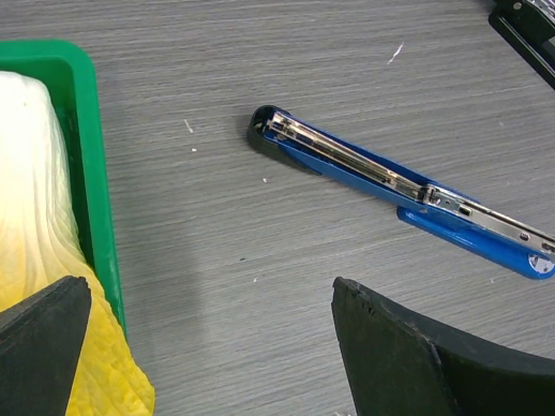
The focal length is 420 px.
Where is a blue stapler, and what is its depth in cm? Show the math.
Position in the image: (400, 181)
Edge pixels: (396, 210), (414, 172)
Size in the image = √((414 − 396)² + (210 − 172)²) = 42 px
Physical size ≈ 3.3 cm
Distance from the camera = focal length × physical size / size in the image = 420 × 3.3 / 42 = 33.0 cm
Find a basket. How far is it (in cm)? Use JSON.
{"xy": [91, 137], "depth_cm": 22.3}
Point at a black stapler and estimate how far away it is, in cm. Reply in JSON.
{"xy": [530, 20], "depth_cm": 34.9}
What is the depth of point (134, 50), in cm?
29.6
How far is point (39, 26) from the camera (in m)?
0.28
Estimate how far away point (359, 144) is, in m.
0.33
